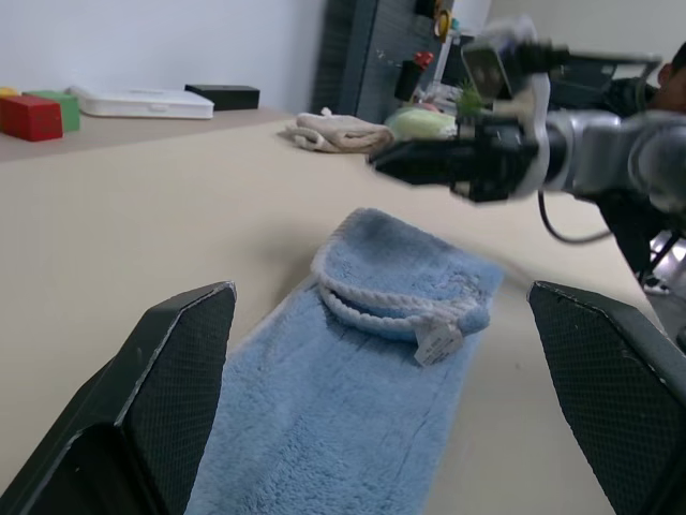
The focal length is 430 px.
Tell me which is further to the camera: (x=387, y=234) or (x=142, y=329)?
(x=387, y=234)

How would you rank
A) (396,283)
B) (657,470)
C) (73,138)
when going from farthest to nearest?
(73,138) > (396,283) > (657,470)

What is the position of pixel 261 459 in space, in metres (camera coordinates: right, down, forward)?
(-0.030, 0.074, 0.155)

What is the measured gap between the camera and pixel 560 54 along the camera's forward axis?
278 millimetres

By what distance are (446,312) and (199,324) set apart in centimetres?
16.9

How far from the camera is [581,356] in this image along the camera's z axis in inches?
3.15

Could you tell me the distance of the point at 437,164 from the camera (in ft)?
0.93

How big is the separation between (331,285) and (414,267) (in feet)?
0.26

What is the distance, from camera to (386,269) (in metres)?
0.30

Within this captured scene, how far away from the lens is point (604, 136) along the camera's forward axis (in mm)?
318

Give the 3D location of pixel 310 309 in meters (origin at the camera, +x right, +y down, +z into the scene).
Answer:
(-0.018, 0.029, 0.244)

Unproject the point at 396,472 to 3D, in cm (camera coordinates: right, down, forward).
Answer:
(2.1, 8.5, 16.7)

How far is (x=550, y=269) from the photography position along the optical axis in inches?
16.14

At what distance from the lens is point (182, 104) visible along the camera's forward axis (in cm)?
66.1

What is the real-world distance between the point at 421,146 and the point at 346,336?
0.14 m

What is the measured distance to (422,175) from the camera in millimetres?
289

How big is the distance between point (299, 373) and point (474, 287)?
0.16 meters

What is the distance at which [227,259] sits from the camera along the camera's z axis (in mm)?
301

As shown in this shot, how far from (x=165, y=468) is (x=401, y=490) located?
4.80 inches

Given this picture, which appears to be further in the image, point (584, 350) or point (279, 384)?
point (279, 384)

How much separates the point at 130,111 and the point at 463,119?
1.690 feet

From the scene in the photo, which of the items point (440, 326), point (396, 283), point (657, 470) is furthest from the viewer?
point (396, 283)

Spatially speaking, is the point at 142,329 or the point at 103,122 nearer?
the point at 142,329
